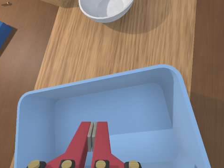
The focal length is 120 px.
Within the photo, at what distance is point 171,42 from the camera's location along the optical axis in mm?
195

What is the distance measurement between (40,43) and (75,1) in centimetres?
12.2

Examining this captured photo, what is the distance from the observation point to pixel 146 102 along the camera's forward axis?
17.9cm

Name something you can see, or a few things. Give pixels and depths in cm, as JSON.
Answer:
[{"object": "bowl", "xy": [105, 9], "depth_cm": 23.0}, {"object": "bin", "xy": [130, 111], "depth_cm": 18.1}, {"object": "bolt", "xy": [7, 3], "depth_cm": 29.4}]

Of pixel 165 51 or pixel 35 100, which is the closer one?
pixel 35 100

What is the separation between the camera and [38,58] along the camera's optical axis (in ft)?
0.795

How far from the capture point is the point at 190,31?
193mm

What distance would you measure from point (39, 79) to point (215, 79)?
0.971 ft

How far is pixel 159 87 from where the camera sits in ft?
0.593

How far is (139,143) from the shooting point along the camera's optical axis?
0.553 feet

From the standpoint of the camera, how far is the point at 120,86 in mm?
178

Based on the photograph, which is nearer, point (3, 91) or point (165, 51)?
point (165, 51)

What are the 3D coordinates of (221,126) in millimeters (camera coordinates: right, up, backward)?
(141, -55, -159)

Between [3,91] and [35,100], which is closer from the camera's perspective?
[35,100]

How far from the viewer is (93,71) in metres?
0.211

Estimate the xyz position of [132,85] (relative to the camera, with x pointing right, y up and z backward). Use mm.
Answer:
(32, -3, -184)

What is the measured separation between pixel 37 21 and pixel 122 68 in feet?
0.781

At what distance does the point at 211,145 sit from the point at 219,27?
171 millimetres
